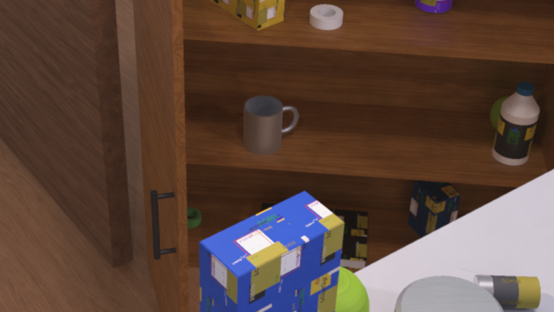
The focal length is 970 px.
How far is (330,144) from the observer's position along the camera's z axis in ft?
6.21

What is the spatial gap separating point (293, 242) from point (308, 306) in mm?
63

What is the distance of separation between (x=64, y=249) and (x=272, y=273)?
4.975ft

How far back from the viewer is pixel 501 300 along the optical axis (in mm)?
789

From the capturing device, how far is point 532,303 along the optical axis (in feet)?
2.59

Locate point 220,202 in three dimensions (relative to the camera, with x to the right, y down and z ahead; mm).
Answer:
(-126, 104, 2160)

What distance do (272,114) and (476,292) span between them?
3.731ft

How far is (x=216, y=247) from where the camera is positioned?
0.60 metres

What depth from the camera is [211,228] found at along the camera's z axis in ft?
6.86

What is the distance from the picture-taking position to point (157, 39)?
1.41 meters

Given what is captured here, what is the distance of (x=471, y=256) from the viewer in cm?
85.2

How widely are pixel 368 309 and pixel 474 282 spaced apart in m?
0.11

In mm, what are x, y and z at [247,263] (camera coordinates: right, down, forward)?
(-18, 65, 589)

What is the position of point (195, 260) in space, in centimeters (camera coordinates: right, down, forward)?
(-16.8, 21.6, 201.0)

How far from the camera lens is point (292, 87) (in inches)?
78.49

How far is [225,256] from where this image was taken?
59.3cm

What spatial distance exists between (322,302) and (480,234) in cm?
26.8
